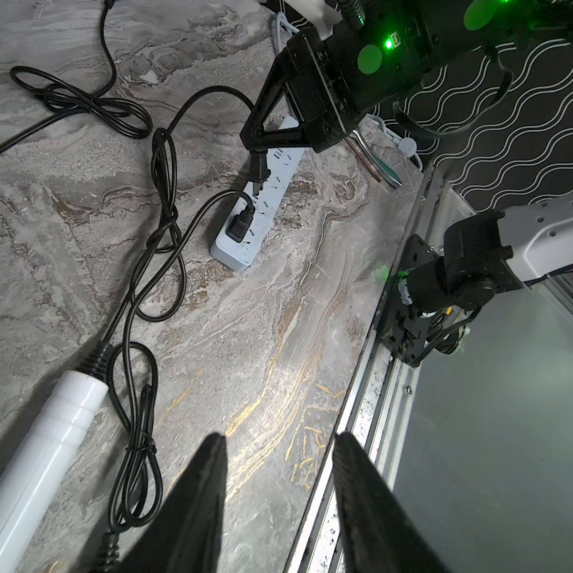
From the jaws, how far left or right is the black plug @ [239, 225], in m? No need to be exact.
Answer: 0.04 m to the left.
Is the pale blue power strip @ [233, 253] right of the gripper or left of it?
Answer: The pale blue power strip @ [233, 253]? left.
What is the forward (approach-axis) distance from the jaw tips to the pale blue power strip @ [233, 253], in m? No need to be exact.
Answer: Roughly 0.24 m ahead of the tips.
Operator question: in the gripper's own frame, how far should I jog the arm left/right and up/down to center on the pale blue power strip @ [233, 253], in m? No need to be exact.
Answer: Shift 0.05 m to the left and 0.05 m down.
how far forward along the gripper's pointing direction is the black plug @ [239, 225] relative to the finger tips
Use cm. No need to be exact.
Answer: Around 25 cm forward.
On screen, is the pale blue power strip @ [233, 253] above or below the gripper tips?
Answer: The pale blue power strip @ [233, 253] appears above the gripper tips in the image.
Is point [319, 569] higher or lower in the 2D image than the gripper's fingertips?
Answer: Point [319, 569] is lower in the 2D image.
